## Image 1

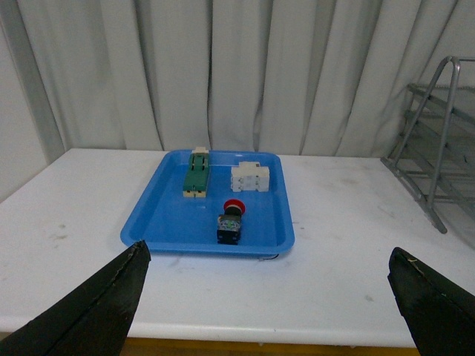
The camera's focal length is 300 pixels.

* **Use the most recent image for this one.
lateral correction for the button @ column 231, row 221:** Left
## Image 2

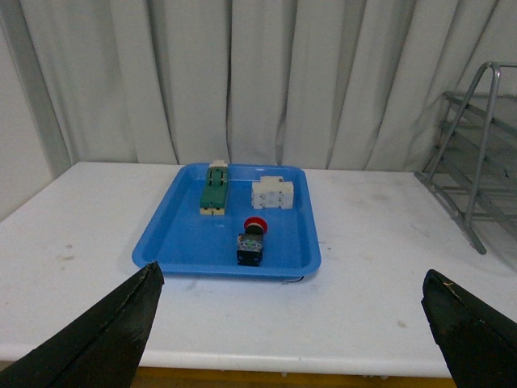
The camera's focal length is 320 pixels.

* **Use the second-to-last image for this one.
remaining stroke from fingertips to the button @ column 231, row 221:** 12 inches
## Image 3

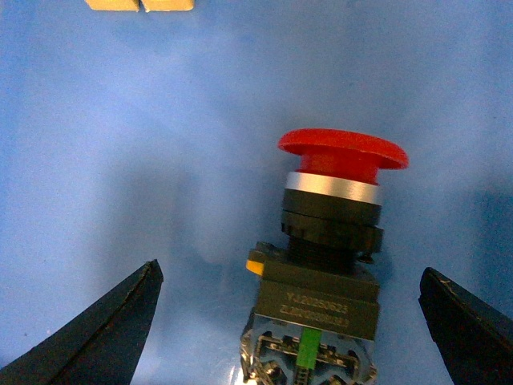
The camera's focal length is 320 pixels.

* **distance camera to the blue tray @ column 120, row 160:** 5 inches
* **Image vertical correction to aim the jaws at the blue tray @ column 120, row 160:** Up
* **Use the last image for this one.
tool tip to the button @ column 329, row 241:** 1 inch
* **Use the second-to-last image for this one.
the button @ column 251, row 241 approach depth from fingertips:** 12 inches
